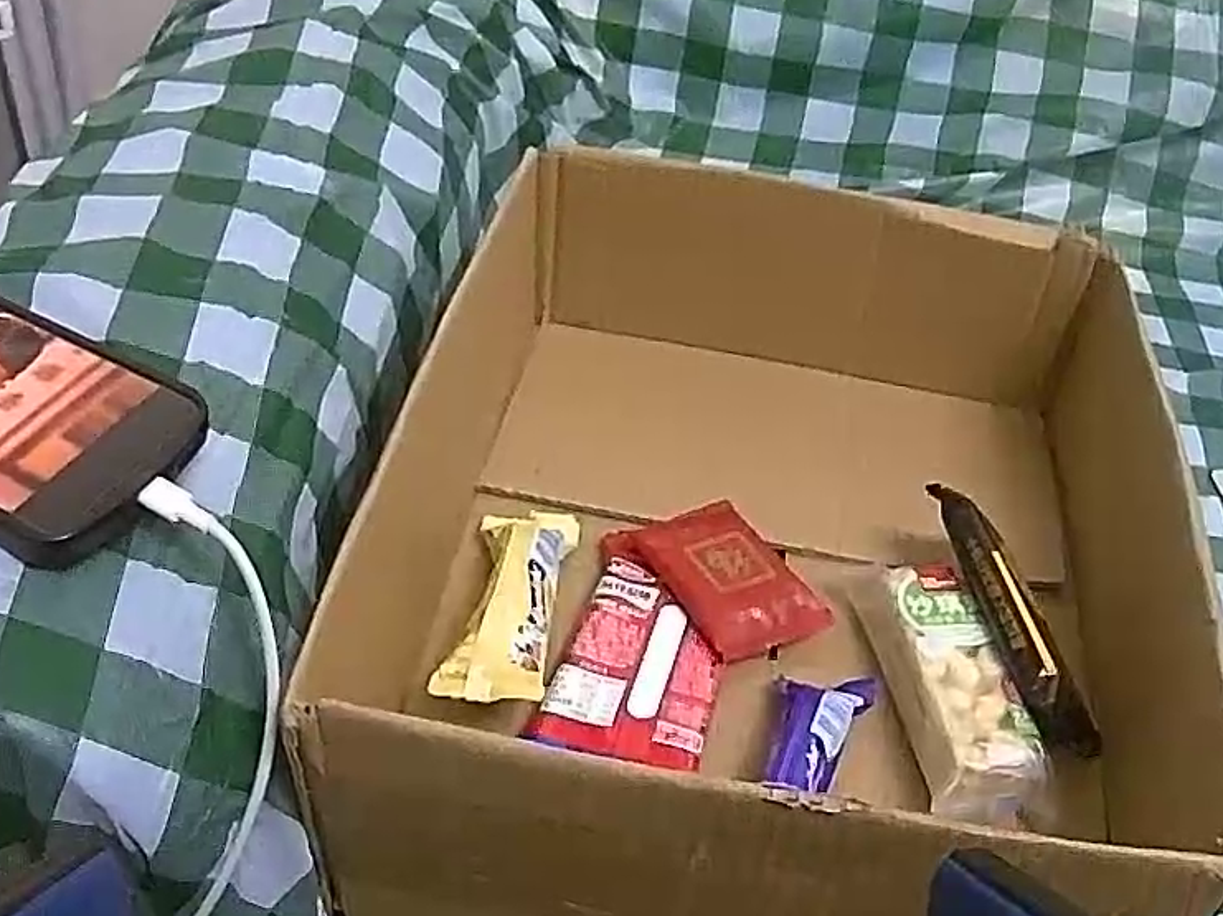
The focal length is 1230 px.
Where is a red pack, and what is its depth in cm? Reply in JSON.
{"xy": [637, 675], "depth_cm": 44.2}
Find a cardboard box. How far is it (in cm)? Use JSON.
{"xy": [656, 339], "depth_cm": 60.3}
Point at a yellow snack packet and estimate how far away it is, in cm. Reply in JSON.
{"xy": [500, 659], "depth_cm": 41.5}
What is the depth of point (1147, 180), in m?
0.72
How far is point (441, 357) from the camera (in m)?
0.43
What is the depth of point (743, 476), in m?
0.54
